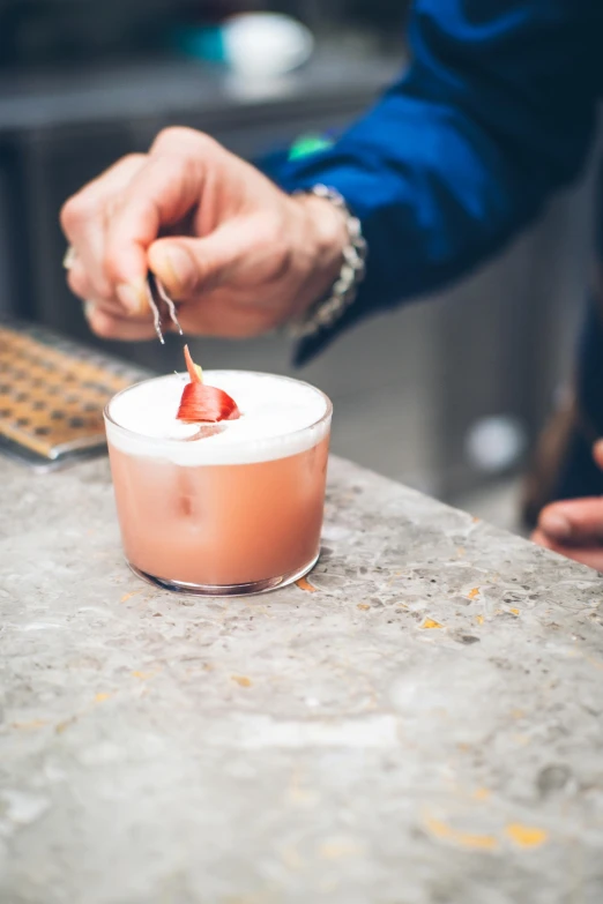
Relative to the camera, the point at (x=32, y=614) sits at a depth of 497mm.
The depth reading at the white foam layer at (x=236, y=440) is 490mm.
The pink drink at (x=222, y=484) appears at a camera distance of 493mm.
